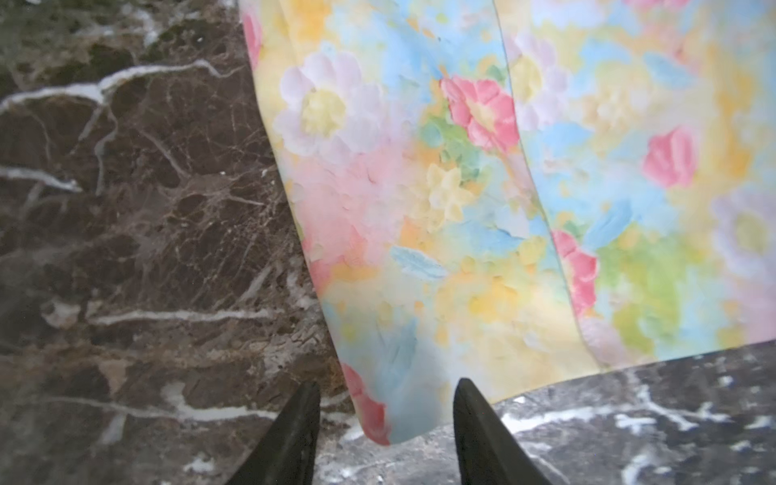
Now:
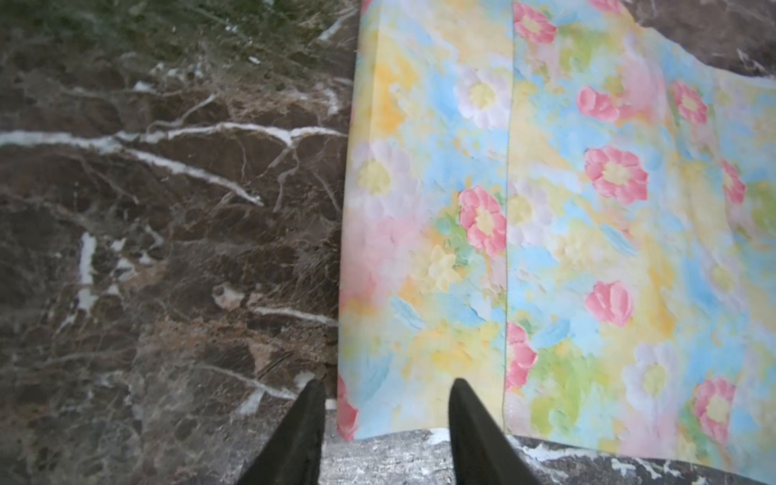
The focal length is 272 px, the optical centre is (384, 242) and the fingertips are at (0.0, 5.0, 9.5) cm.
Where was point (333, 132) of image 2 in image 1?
[157, 68]
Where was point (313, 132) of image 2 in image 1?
[130, 76]
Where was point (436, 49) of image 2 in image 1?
out of view
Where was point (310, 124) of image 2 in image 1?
[123, 67]
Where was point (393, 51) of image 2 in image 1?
out of view
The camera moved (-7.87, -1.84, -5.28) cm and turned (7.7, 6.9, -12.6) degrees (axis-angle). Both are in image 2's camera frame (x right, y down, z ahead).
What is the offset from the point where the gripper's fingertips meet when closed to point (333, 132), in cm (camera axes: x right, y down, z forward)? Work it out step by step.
Match in image 1: (157, 68)
Lens distortion: small
Without the rotation = (157, 68) rotated by (-7.7, -6.9, 12.6) degrees = (162, 53)
Parallax in x = 162 − 333 = -171 px
Pixels from centre = 162 − 384 = -222 px
Depth = (focal length × move right − pixels from centre × move ahead) / parallax = (272 × (-7.87) − (-222) × (-5.28)) / (-171) = (-2140.64 − 1172.16) / (-171) = -3312.8 / (-171) = 19.4 cm
Right of the camera ≈ -3.6 cm
Down from the camera ≈ -7.4 cm
Offset = (right, down, depth) − fingertips = (-3.6, -7.4, 19.4) − (0.0, 5.0, 9.5) = (-3.6, -12.4, 9.9) cm
Would the fingertips close on that exact spot? no
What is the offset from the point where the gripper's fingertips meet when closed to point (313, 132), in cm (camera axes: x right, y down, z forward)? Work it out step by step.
Match in image 1: (130, 76)
Lens distortion: small
Without the rotation = (130, 76) rotated by (-7.7, -6.9, 12.6) degrees = (130, 52)
Parallax in x = 130 − 313 = -183 px
Pixels from centre = 130 − 384 = -254 px
Depth = (focal length × move right − pixels from centre × move ahead) / parallax = (272 × (-7.87) − (-254) × (-5.28)) / (-183) = (-2140.64 − 1341.12) / (-183) = -3481.76 / (-183) = 19.0 cm
Right of the camera ≈ -4.9 cm
Down from the camera ≈ -7.2 cm
Offset = (right, down, depth) − fingertips = (-4.9, -7.2, 19.0) − (0.0, 5.0, 9.5) = (-4.9, -12.2, 9.5) cm
Would the fingertips close on that exact spot? no
